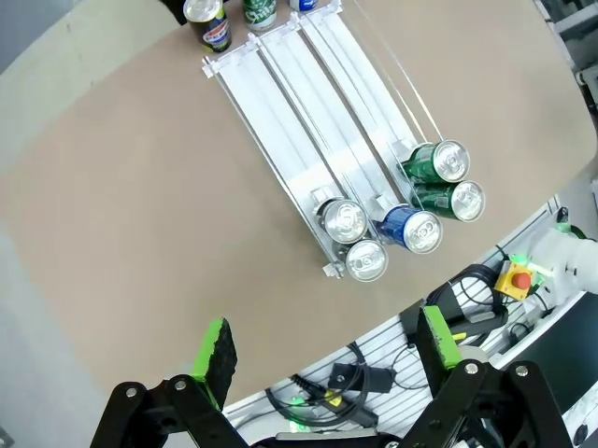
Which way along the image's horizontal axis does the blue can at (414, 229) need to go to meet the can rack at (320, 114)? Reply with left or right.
left

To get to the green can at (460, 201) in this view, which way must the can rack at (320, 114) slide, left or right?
right

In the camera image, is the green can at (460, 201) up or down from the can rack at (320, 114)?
down

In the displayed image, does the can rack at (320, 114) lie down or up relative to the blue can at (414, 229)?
up

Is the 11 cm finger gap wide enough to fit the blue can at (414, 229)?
Yes

